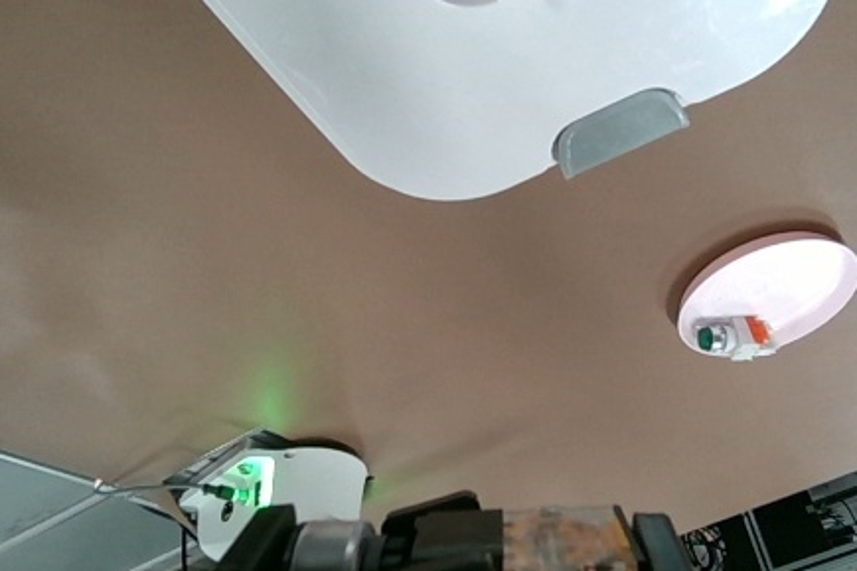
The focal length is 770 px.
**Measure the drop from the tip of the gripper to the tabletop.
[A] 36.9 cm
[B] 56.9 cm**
[A]

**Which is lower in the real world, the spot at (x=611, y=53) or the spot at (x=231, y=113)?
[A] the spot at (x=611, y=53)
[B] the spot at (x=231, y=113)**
[B]

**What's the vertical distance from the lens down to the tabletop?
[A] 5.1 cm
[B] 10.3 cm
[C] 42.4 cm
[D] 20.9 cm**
[C]

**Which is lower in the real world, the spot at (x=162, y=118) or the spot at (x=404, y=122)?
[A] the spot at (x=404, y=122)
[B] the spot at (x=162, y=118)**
[B]

